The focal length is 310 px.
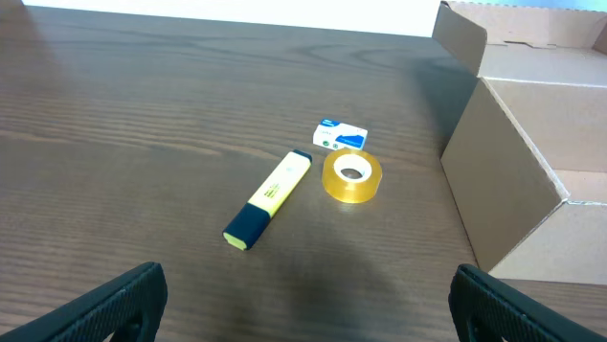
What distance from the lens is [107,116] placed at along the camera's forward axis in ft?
1.171

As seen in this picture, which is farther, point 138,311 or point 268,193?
point 268,193

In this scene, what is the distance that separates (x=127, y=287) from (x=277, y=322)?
0.507 ft

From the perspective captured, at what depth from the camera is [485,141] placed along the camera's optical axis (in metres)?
0.243

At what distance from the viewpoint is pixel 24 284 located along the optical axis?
221 millimetres

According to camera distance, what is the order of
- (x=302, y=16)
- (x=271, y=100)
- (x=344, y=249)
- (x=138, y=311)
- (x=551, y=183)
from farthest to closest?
(x=302, y=16) > (x=271, y=100) > (x=344, y=249) > (x=551, y=183) > (x=138, y=311)

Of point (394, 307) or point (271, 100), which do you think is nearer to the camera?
point (394, 307)

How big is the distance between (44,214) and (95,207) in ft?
0.129

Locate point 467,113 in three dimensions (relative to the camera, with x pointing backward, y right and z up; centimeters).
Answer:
(-27.4, 14.6, 5.1)

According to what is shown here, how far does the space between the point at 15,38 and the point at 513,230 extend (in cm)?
68.7

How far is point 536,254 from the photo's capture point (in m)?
0.210

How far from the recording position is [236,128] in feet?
1.156

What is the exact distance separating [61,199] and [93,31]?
37.2 centimetres

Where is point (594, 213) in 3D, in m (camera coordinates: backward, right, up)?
(-0.173, 0.165, -0.024)

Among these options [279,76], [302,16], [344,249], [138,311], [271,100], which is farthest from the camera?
[302,16]

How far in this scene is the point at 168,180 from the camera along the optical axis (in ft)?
0.965

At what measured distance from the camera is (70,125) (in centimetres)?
34.1

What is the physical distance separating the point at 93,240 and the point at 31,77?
305mm

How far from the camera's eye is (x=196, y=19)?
562 mm

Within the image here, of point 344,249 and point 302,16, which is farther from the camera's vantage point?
point 302,16

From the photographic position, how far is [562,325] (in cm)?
6.0

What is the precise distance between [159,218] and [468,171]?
268 mm

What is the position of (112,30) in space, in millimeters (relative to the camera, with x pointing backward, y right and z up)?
(-515, -318, 234)
